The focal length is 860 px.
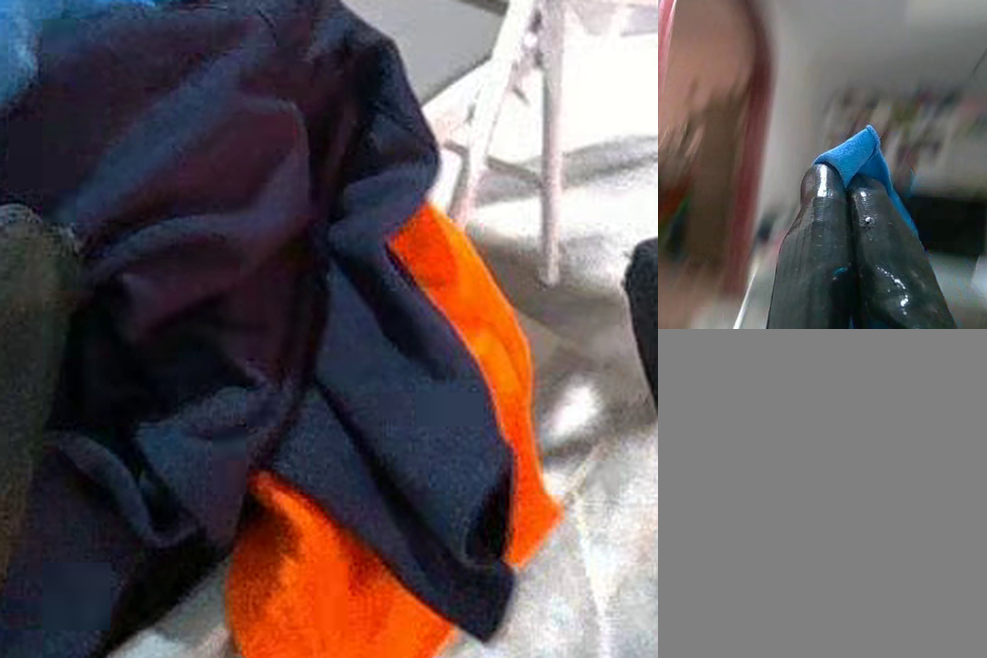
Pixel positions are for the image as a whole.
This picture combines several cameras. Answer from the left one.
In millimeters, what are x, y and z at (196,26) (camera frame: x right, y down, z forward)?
(-35, -81, 222)

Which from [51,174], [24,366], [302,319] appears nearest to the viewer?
[24,366]

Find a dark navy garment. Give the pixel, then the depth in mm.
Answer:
(254, 234), 222 mm

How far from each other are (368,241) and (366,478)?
6.6 cm

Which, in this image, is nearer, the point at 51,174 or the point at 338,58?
the point at 51,174

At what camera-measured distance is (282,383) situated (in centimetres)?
22.6

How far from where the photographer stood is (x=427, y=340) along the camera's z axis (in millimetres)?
223

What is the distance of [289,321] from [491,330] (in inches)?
3.57

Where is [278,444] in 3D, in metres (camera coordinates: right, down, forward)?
(-0.013, 0.029, 0.221)

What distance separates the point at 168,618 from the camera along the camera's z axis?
22.3 centimetres

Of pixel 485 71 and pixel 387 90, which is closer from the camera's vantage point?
pixel 387 90

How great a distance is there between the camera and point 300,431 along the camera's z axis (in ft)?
0.733

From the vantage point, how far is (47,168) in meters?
0.203

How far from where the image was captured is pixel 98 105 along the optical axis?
208 millimetres

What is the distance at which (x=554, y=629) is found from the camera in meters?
0.805

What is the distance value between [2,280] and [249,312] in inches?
5.79

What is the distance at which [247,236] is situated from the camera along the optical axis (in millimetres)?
220

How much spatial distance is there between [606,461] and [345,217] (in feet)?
2.434
